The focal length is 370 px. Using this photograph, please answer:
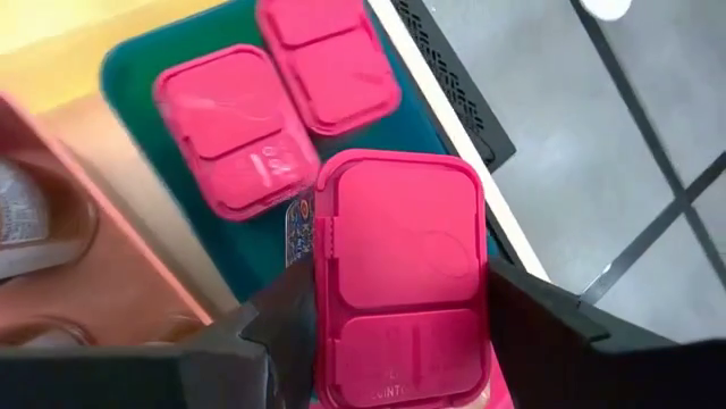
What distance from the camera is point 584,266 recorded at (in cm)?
136.4

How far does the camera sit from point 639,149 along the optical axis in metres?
1.48

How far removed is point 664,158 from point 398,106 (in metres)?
1.84

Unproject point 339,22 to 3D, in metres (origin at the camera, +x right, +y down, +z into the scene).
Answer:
(-0.013, -0.083, 0.165)

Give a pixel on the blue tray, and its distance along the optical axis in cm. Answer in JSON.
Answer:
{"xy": [148, 57], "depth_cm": 16.1}

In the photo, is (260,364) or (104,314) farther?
(104,314)

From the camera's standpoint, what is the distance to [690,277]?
5.066 feet

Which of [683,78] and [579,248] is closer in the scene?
[579,248]

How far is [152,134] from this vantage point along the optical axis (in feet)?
0.52

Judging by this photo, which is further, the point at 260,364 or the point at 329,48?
the point at 329,48

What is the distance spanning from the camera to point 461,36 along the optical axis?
1269 millimetres

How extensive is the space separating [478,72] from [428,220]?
1327 mm

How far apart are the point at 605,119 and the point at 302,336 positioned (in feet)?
5.57

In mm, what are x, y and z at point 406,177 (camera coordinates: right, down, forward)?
(10, -7, 94)

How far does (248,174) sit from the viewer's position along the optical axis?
0.498 ft

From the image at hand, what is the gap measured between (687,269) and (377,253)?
2.00 m

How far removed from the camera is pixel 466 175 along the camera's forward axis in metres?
0.10

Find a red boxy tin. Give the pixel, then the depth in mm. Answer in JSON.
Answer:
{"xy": [404, 227], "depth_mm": 91}

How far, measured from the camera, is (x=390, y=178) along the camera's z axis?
0.304 ft
